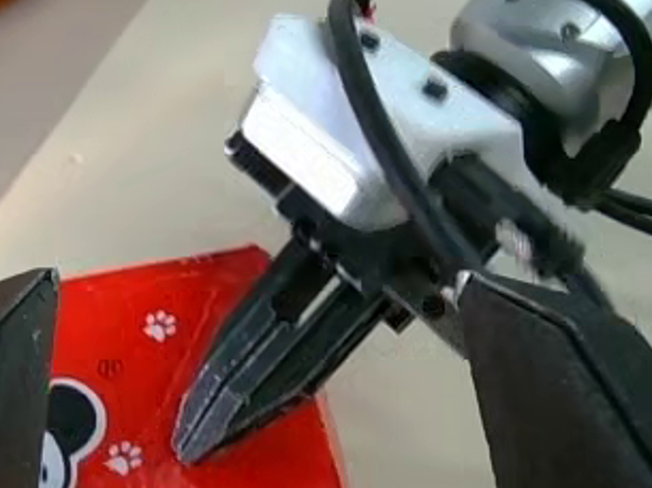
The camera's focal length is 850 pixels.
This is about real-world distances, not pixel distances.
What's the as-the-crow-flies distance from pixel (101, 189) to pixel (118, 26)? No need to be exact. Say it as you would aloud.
one hundred thirty-four millimetres
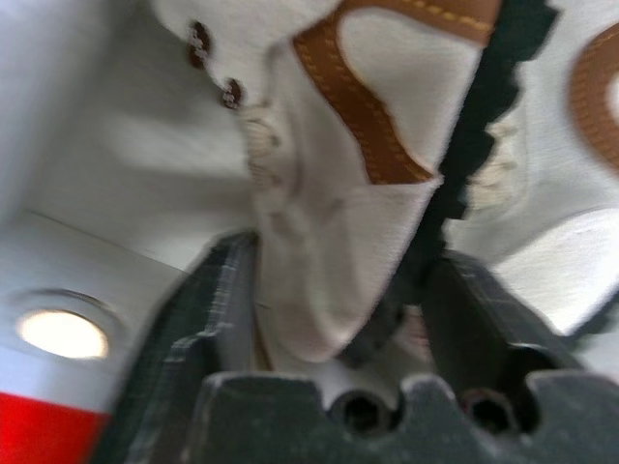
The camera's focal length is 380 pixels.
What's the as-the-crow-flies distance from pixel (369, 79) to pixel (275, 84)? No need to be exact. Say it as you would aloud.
twenty-six millimetres
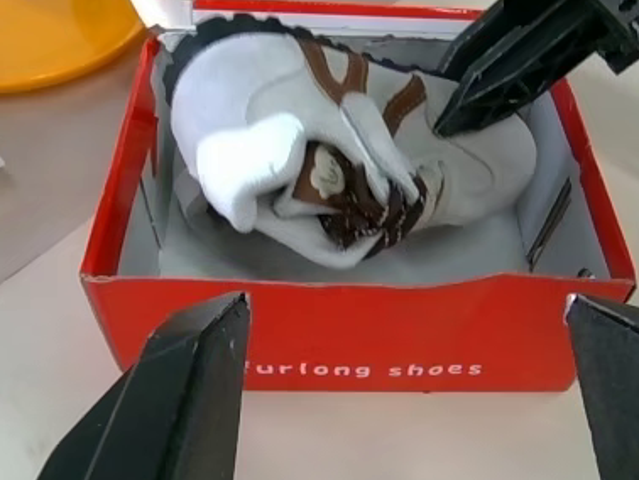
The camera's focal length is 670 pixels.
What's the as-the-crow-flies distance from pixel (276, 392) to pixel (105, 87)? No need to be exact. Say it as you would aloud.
two hundred forty-eight millimetres
